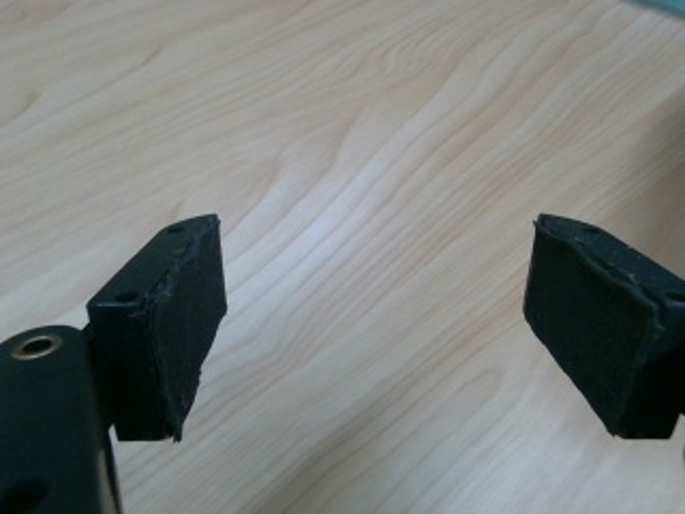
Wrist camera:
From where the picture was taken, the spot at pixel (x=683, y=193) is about 238mm away.
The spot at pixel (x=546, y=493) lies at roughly 149mm from the camera.
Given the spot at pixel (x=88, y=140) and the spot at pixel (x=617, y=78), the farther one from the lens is the spot at pixel (x=617, y=78).
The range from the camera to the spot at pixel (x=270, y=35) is 265mm.
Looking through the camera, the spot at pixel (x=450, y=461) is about 151mm away.
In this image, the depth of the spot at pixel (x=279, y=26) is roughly 271mm.
